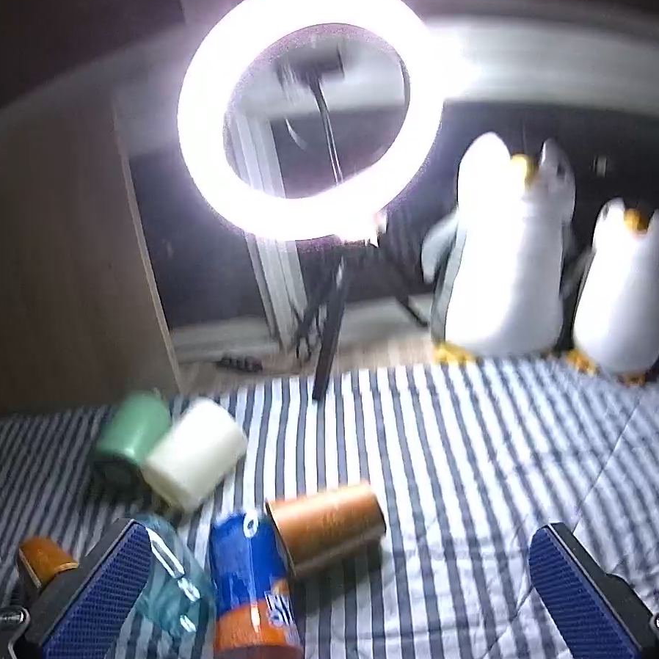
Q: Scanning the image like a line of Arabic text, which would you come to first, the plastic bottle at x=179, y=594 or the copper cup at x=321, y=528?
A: The copper cup
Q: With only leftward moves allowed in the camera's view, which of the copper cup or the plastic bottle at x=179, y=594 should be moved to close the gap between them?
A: The copper cup
